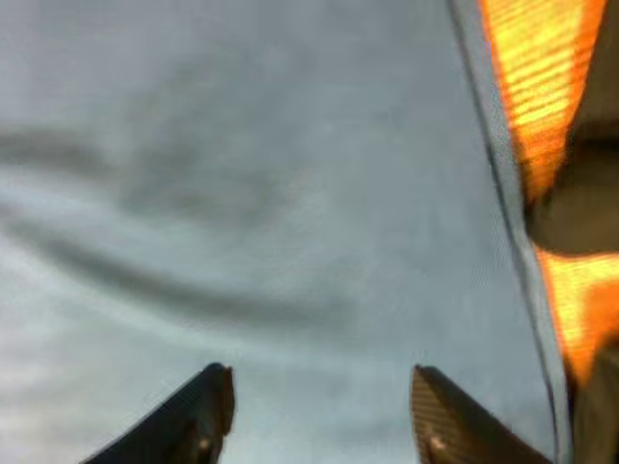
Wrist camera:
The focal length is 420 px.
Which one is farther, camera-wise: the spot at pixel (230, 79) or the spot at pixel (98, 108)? The spot at pixel (98, 108)
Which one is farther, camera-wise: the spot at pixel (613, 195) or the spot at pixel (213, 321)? The spot at pixel (213, 321)
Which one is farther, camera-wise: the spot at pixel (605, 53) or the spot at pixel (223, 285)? The spot at pixel (223, 285)
